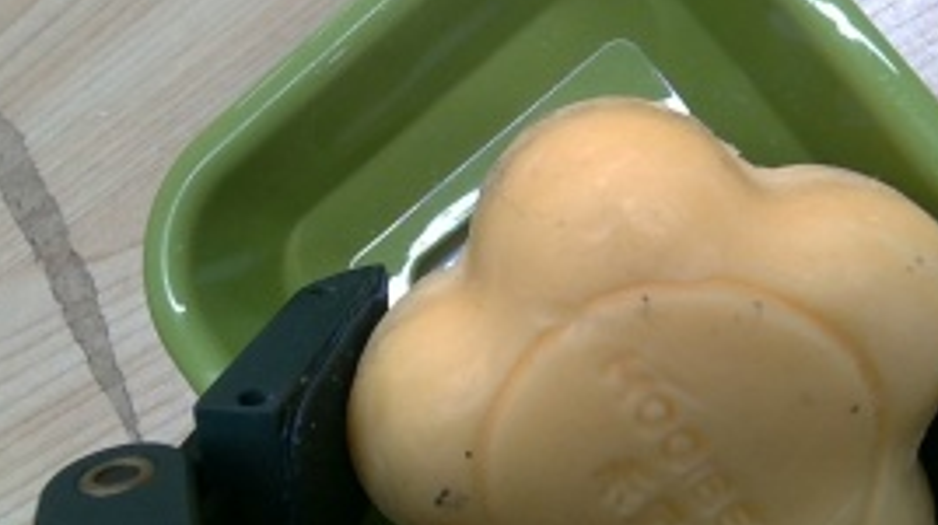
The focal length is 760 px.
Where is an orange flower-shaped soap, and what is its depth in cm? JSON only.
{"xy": [656, 386], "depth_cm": 6.6}
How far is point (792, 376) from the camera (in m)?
0.066
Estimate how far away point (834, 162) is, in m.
0.102
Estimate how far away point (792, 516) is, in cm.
7.0
